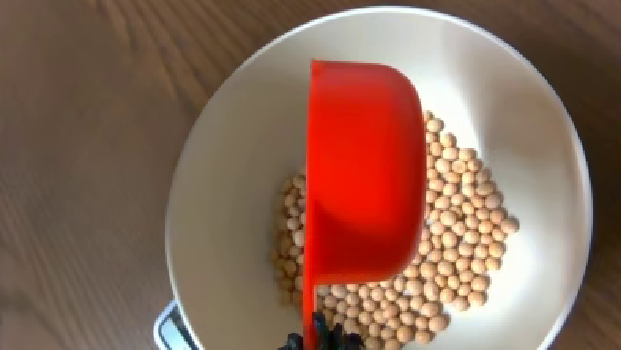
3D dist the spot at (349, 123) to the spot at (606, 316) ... 207 mm
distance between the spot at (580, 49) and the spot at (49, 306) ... 390 mm
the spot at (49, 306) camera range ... 373 mm
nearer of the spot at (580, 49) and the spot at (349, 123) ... the spot at (349, 123)
